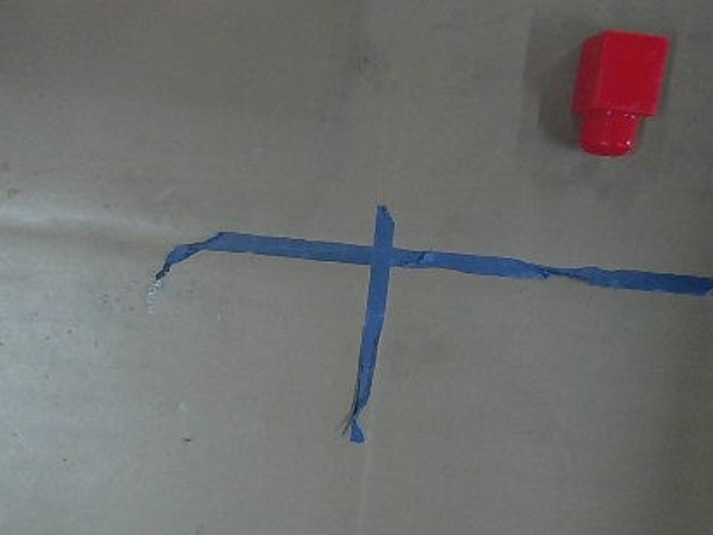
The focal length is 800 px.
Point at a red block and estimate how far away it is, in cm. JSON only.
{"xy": [620, 89], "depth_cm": 38.4}
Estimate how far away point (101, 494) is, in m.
0.443
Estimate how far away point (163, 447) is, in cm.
44.0
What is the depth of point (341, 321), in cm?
43.1
